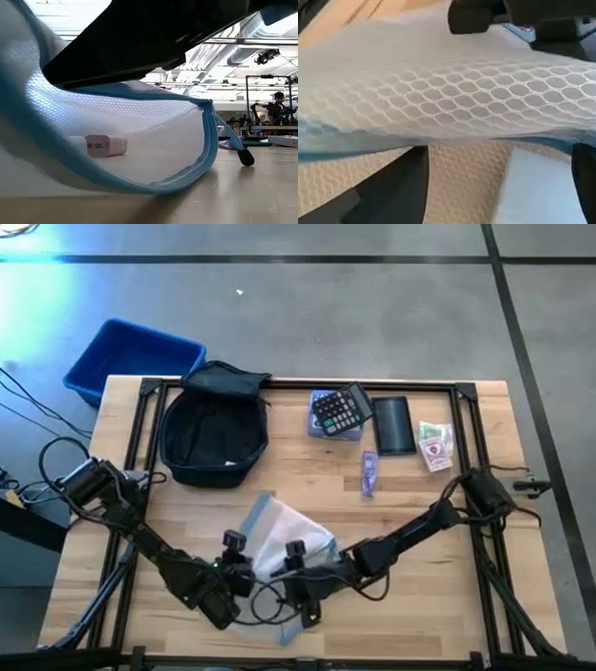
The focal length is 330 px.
depth at the spot at pixel (303, 204) (centimeters): 17
3D distance between the spot at pixel (298, 44) and the pale flat block at pixel (540, 205) (centimeters): 18
depth at the spot at pixel (298, 44) (centimeters): 23
depth of the spot at pixel (338, 214) (centimeters): 6
